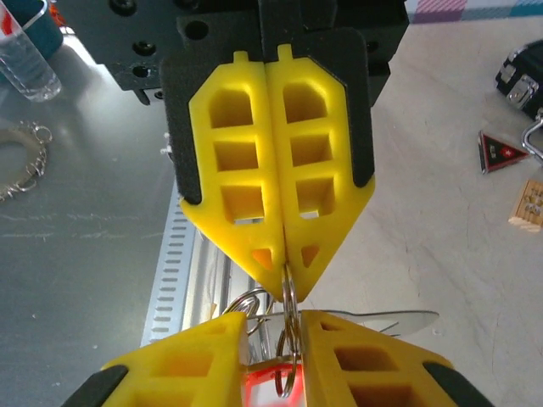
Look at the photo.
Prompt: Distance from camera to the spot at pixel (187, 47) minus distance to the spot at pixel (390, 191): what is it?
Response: -33.2 cm

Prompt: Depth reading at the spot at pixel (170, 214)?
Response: 42.6 cm

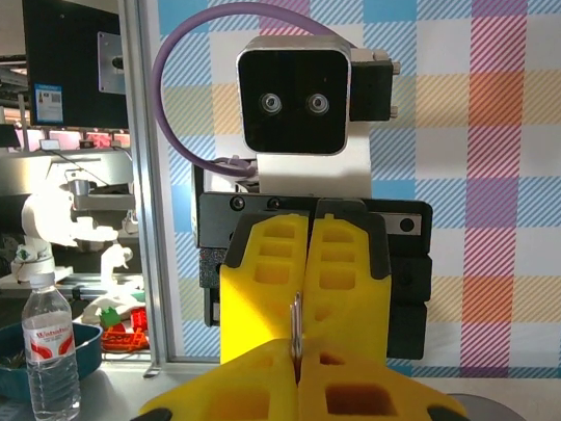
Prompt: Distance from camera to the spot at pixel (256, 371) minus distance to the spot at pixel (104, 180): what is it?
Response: -88.7 cm

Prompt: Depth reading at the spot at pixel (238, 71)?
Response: 15.5 cm

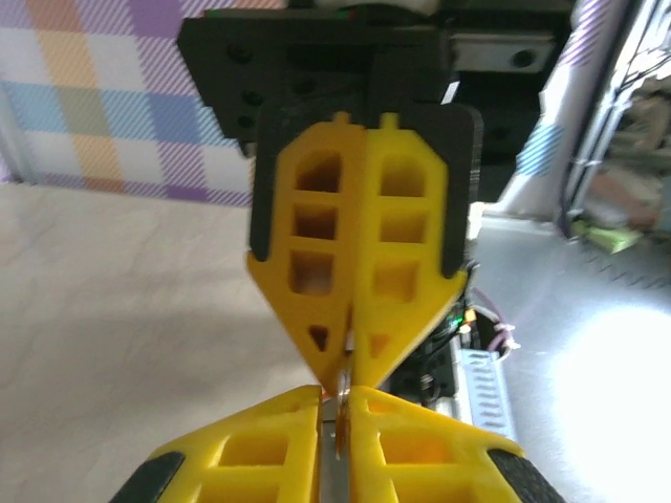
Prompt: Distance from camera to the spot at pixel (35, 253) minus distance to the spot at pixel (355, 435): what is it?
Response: 52.3 cm

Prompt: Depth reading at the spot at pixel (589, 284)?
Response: 58.0 cm

